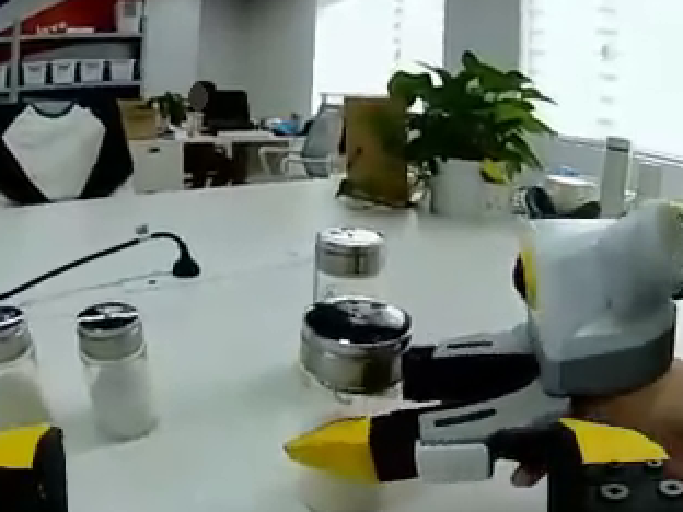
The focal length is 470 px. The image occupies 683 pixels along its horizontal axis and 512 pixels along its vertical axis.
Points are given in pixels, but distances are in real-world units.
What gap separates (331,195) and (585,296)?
1019 millimetres

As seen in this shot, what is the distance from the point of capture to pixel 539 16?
2.25 m

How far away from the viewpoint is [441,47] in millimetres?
2948

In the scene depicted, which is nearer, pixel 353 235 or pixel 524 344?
pixel 524 344

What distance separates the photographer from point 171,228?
786mm

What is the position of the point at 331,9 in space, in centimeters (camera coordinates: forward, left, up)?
(385.9, 6.5, 229.2)

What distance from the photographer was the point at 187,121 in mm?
2977

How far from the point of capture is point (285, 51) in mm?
4490

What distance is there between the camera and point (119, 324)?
259mm

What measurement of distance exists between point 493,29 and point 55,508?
9.821ft

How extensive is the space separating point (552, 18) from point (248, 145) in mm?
2369

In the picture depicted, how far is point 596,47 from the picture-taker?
6.640 ft

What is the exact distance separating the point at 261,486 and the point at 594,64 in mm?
2575

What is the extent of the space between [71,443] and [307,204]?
81.7 centimetres

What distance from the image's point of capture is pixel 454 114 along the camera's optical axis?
0.90 meters

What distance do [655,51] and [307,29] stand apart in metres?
3.30

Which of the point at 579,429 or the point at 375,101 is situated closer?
the point at 579,429

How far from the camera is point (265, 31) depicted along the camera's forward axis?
4747 mm

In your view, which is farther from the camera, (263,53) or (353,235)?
(263,53)

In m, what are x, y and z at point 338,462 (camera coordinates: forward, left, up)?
(0.191, 0.000, -0.093)

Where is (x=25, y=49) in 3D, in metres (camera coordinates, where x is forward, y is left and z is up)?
(3.581, 3.269, 2.120)

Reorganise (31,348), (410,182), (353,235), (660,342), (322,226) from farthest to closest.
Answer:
1. (410,182)
2. (322,226)
3. (353,235)
4. (31,348)
5. (660,342)

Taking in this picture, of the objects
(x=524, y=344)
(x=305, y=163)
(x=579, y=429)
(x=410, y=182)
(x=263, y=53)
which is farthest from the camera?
(x=263, y=53)
